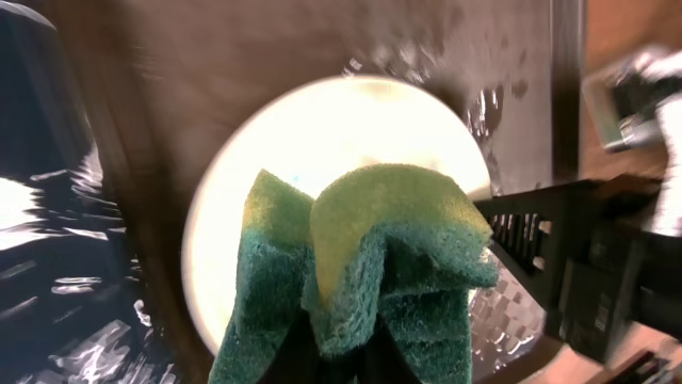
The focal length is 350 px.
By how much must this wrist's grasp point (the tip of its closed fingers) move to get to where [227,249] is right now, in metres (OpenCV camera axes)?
(-0.060, -0.004, 0.090)

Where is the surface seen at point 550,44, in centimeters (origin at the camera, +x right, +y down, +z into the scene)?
(14.9, -10.6, 24.5)

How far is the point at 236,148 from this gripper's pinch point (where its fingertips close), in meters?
0.114

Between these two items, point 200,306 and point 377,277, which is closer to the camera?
point 377,277

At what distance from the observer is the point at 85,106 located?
0.490 feet

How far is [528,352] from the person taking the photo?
0.305 meters

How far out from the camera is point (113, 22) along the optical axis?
0.150 m

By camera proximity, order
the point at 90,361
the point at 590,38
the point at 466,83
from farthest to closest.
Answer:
the point at 590,38 → the point at 466,83 → the point at 90,361

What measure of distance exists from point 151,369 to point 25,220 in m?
0.097

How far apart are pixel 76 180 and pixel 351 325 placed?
0.154 m

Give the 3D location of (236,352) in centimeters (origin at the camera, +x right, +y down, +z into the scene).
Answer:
(-2.0, 3.0, 6.5)

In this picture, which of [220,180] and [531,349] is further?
[531,349]

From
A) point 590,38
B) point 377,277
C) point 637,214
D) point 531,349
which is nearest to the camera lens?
point 377,277

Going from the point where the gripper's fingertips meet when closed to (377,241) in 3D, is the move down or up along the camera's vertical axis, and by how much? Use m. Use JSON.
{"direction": "up", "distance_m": 0.023}

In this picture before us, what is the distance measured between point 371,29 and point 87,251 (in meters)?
0.184

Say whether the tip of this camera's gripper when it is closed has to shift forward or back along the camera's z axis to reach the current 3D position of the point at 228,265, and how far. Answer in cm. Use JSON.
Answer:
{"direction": "forward", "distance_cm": 9.1}

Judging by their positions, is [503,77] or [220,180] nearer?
[220,180]

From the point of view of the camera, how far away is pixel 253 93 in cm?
17.7

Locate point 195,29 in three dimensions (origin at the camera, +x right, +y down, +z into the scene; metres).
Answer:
(-0.069, -0.077, 0.162)

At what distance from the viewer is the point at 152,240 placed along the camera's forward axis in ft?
0.563

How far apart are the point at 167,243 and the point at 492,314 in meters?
0.246

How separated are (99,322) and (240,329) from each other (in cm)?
14.3

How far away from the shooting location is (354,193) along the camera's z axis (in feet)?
0.268

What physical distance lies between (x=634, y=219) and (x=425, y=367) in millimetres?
142

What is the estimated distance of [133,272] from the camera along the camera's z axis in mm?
171

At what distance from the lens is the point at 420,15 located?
0.667ft

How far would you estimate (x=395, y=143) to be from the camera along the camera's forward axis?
21.0 cm
